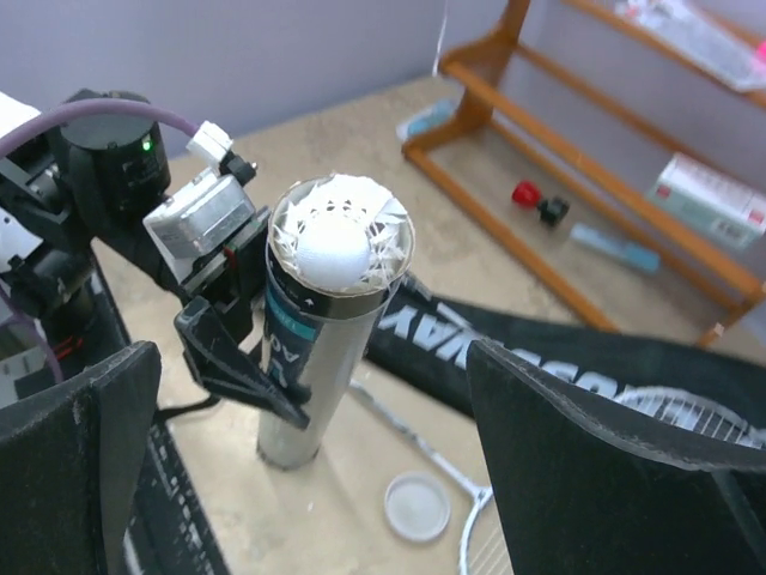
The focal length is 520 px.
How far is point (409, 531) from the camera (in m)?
0.521
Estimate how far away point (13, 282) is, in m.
0.528
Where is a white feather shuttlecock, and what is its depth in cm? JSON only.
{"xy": [341, 222], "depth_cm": 19.5}
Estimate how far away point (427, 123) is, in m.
0.885
